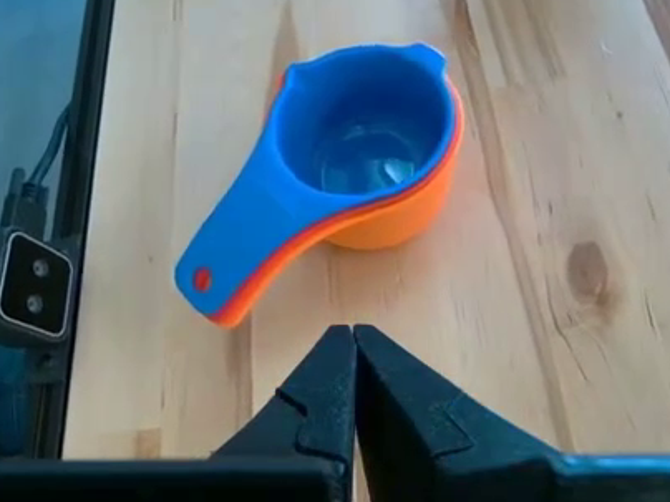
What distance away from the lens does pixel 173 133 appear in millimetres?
314

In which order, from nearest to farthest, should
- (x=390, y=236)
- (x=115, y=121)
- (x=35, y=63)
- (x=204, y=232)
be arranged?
(x=204, y=232) → (x=390, y=236) → (x=115, y=121) → (x=35, y=63)

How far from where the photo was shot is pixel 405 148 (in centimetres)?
25.9

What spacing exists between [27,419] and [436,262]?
8.43 inches

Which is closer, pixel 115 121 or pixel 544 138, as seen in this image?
pixel 544 138

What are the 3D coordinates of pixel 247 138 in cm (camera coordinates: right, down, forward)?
(-4.9, -6.4, 30.4)

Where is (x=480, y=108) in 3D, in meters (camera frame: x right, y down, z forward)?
(0.075, -0.075, 0.288)

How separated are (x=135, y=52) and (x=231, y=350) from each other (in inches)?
8.44

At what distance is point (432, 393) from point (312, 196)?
0.476 feet

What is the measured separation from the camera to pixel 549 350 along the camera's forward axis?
23.5 cm

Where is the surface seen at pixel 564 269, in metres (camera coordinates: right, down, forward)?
(0.103, 0.008, 0.248)

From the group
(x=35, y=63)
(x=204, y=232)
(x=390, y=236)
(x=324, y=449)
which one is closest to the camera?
(x=324, y=449)

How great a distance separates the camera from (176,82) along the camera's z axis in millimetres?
330

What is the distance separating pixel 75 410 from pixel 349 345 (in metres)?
0.22

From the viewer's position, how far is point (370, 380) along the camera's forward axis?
8.5 centimetres

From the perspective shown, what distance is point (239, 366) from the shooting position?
25.3cm

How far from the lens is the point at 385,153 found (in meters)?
0.26

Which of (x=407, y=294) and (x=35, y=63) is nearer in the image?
(x=407, y=294)

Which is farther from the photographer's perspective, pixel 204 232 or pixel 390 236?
pixel 390 236

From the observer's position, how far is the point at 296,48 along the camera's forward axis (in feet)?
1.06

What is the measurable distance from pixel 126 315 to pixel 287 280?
0.09 m

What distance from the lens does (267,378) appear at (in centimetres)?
24.9

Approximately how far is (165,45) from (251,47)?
60 millimetres
